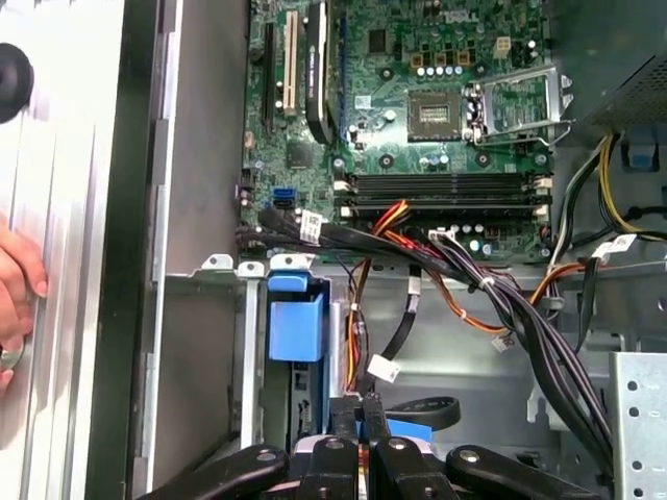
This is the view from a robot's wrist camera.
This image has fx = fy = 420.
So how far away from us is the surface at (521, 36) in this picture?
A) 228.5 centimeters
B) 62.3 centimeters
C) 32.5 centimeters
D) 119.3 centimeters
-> C) 32.5 centimeters
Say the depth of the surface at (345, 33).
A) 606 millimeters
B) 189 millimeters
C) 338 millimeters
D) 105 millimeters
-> C) 338 millimeters
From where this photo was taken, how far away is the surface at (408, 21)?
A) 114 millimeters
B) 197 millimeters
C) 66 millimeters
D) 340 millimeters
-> D) 340 millimeters
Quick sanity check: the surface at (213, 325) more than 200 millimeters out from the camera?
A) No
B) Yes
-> B) Yes
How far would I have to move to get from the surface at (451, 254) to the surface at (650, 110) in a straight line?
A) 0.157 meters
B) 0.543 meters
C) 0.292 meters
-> A) 0.157 meters
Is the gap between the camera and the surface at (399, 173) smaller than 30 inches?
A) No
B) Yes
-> B) Yes
